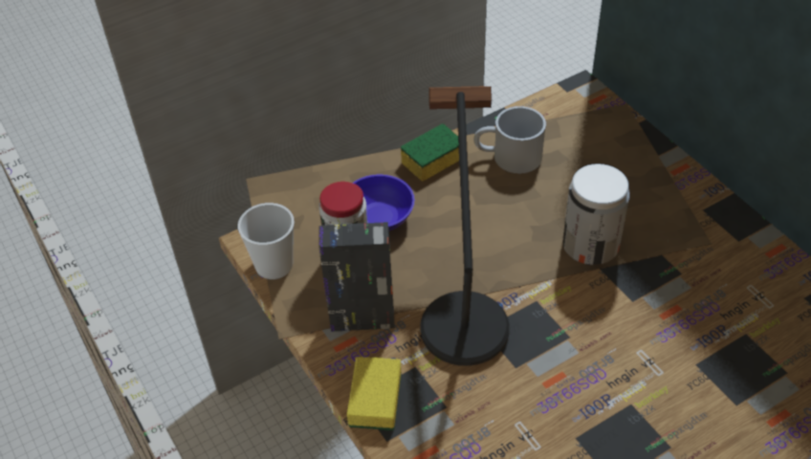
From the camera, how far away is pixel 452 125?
232.8cm

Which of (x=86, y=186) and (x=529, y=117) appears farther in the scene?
(x=86, y=186)

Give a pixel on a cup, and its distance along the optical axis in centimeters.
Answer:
(267,229), 158.3 centimeters

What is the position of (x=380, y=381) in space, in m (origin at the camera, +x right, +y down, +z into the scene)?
(-0.035, 0.211, 1.411)

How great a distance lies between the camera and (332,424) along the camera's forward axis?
2.435m

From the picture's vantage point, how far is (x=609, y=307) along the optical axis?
1.522m

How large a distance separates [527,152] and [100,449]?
1.347 m

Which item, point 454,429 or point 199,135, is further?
point 199,135

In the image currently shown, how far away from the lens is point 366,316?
1.483 meters

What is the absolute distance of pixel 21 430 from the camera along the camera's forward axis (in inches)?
96.47

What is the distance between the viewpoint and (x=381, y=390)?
55.13 inches

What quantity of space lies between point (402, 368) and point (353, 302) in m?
0.119

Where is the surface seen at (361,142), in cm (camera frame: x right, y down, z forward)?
(-9.4, -18.8, 219.5)

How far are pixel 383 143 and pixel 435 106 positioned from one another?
78.3 centimetres

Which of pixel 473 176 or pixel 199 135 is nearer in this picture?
pixel 473 176

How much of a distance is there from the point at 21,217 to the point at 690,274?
2.068 metres

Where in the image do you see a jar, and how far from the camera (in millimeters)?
(595, 214), 1486 millimeters

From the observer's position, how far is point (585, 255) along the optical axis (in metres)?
1.558

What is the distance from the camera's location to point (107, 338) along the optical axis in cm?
104.1
